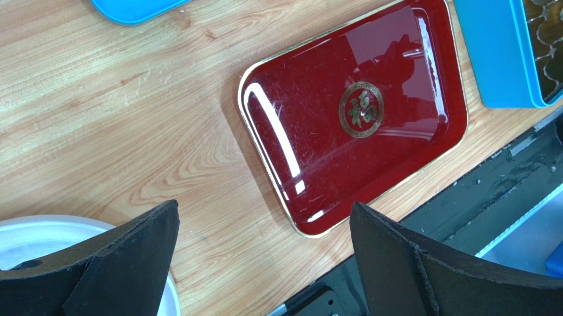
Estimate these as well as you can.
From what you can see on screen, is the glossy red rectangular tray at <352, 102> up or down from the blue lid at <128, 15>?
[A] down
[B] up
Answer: [A] down
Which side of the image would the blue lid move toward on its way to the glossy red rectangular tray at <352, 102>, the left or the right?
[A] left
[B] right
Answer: [B] right
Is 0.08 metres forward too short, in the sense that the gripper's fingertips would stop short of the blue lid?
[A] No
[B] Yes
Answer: [B] Yes
